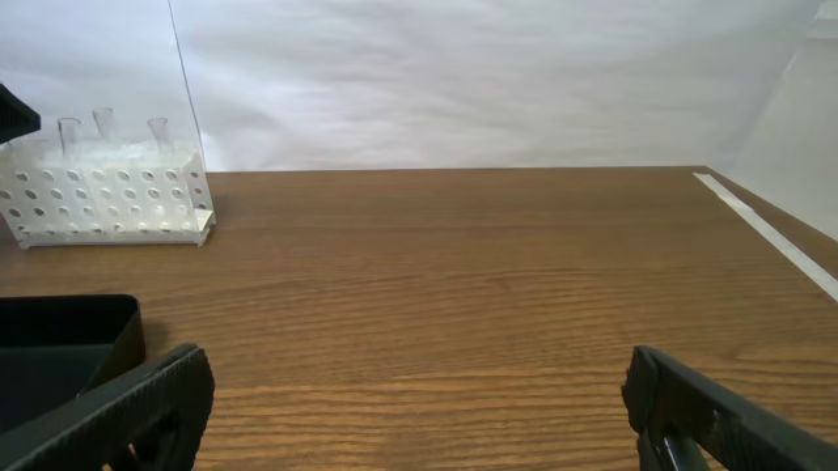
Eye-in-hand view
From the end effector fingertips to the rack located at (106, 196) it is 430mm.
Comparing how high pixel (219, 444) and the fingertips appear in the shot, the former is lower.
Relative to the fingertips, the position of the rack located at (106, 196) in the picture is higher.
